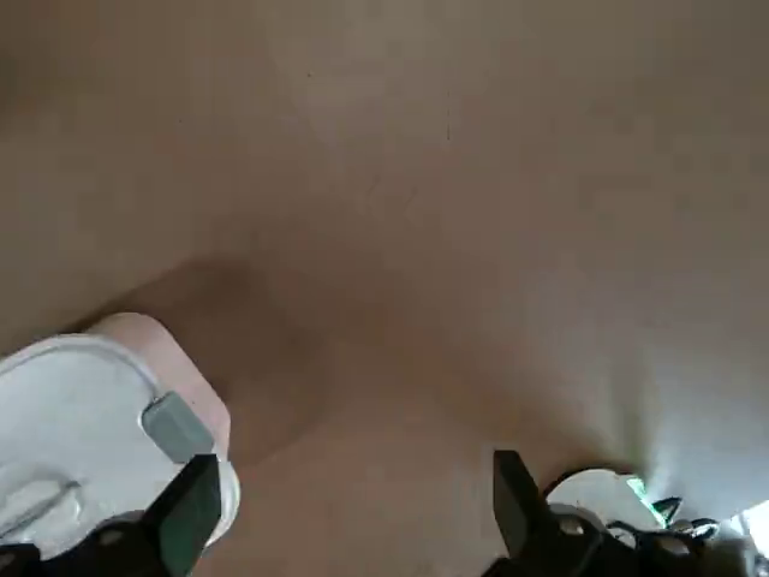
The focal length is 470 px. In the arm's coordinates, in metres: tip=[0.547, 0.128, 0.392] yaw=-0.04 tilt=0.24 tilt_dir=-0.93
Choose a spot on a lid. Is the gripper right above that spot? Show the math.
Lid: at (60, 414)
Going straight down, the gripper lands at: (327, 241)
Offset right in the picture ~ -0.221 m
Offset up in the picture ~ -0.102 m
Picture right, in the arm's axes = (cos(yaw), sin(yaw)) = (cos(-0.04), sin(-0.04)) = (0.999, -0.040)
Picture up, in the arm's axes = (-sin(yaw), cos(yaw)) = (0.040, 0.999)
Move = offset right * picture right + offset up * picture up = -0.221 * (0.999, -0.040) + (-0.102) * (0.040, 0.999) = (-0.225, -0.093) m
New position = tip + move = (0.547, 0.128) + (-0.225, -0.093) = (0.322, 0.035) m
Length of the move = sqrt((-0.225)**2 + (-0.093)**2) = 0.243 m
Lined up (within 0.02 m)? 0.243 >= 0.02, so no
